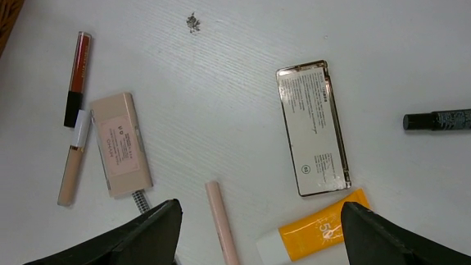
If the black tube at (459, 119) were pushed sideways toward the image's nearest edge, would it go left or right?
=> right
If a crop mistakenly cut the red lip gloss at (76, 74) out of the photo, which half was kept, left or right?
=> right
Suppose someone nudged the flat pink compact at (120, 143) farther from the gripper. In the camera's view, would it shift left or right?
=> left
In a horizontally mirrored copy of this shot, the flat pink compact at (120, 143) sits on which side of the pale pink stick at (227, 242), left or right?
=> right
Project the centers of the beige concealer at (72, 168) and the white cap at (273, 249) onto the image's horizontal axis. Which end of the resulting interval, left or right, comes from the beige concealer at (72, 168)?
=> left
Would pushing the pale pink stick at (227, 242) away from the beige concealer at (72, 168) send it rightward in this image?
=> yes
